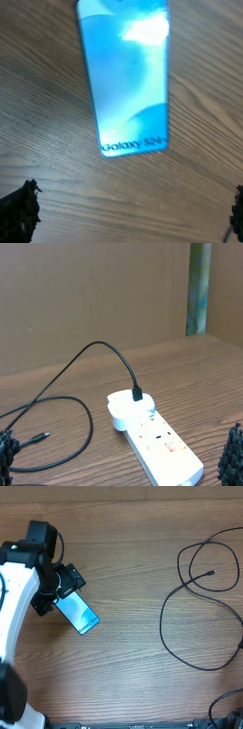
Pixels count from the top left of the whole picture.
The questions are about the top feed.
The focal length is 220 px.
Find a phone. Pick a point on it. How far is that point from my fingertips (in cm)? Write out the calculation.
Where the fingertips would meet: pixel (136, 199), depth ~ 9.5 cm
Phone: pixel (124, 74), depth ~ 20.5 cm
Ahead = object depth - fingertip depth = 20.5 - 9.5 = 11.0 cm
Right of the fingertips ~ -1.3 cm
Down from the fingertips ~ -7.8 cm
Distance = sqrt(ahead**2 + right**2 + down**2) = sqrt(11.0**2 + (-1.3)**2 + (-7.8)**2) = 13.5 cm
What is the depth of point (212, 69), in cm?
22.6
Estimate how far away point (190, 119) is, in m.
0.247
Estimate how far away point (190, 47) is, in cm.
21.3
